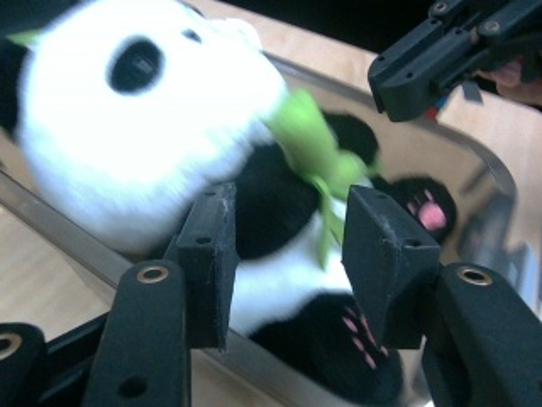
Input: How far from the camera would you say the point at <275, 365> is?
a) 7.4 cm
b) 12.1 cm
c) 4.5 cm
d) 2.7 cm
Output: b)
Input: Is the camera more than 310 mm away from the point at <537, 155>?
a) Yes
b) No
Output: a)
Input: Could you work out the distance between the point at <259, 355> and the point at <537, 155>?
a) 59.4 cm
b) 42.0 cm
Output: b)
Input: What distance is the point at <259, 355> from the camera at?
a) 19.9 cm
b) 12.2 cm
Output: b)
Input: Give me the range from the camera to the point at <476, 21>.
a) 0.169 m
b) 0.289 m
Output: a)
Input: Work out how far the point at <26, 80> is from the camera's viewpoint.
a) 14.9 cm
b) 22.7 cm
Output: a)
